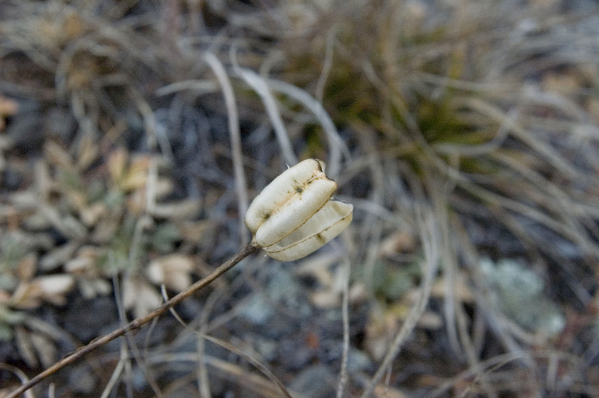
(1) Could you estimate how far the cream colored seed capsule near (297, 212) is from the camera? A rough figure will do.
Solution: roughly 10 cm
